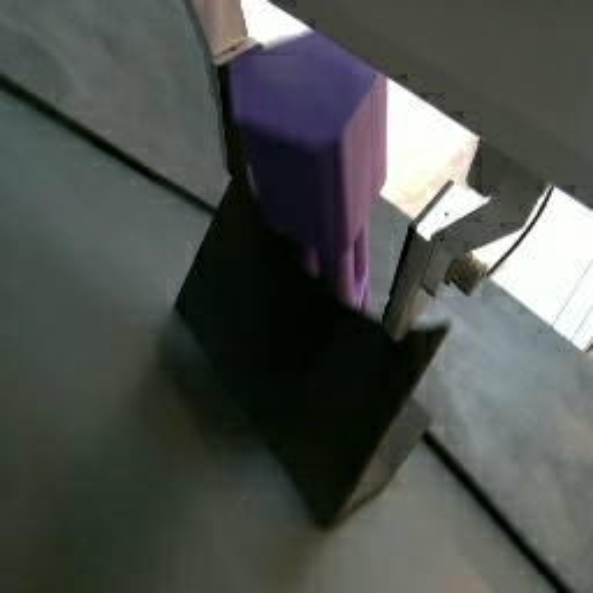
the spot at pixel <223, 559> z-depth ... 4 in
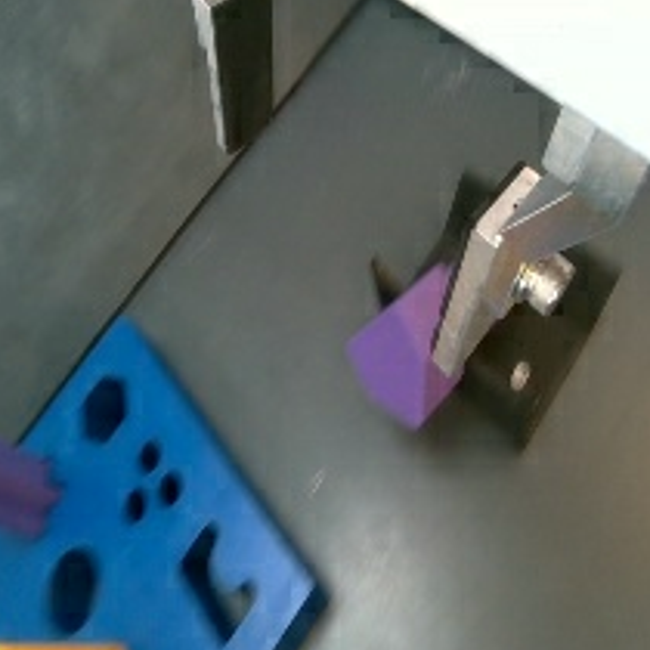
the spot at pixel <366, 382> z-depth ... 11 in
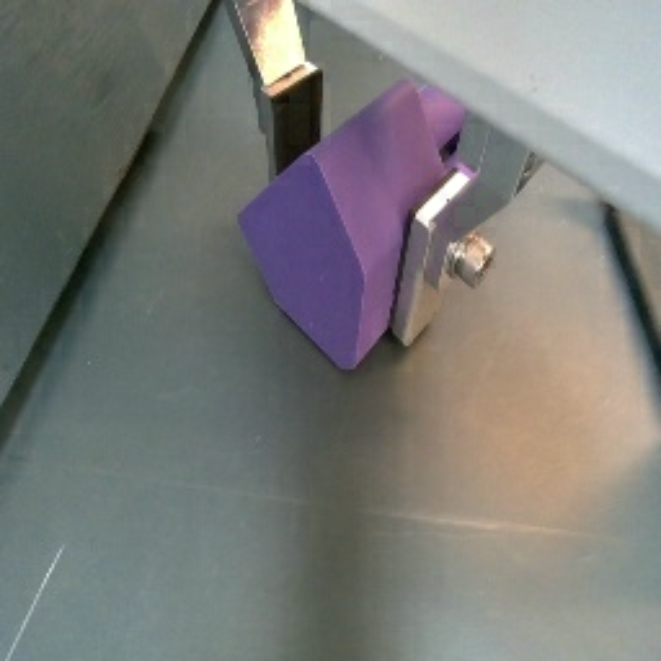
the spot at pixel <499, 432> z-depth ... 5 in
